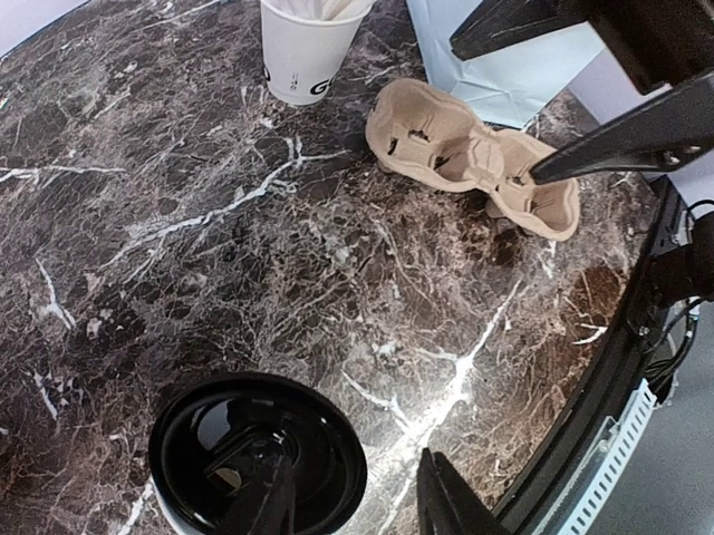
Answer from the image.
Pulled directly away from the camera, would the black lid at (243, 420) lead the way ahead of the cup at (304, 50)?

no

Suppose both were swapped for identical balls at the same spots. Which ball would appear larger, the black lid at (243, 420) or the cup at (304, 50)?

the black lid

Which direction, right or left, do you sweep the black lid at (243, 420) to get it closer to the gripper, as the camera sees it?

right

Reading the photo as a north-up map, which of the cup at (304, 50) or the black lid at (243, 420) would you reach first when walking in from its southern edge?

the black lid

